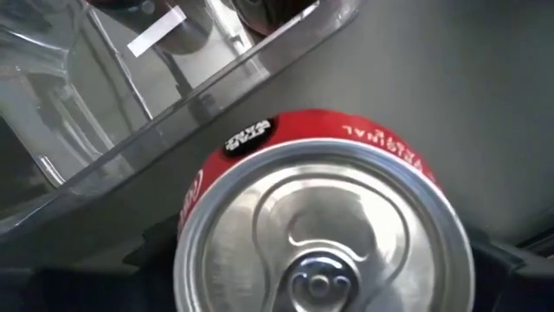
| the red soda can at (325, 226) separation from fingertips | 45 mm. |
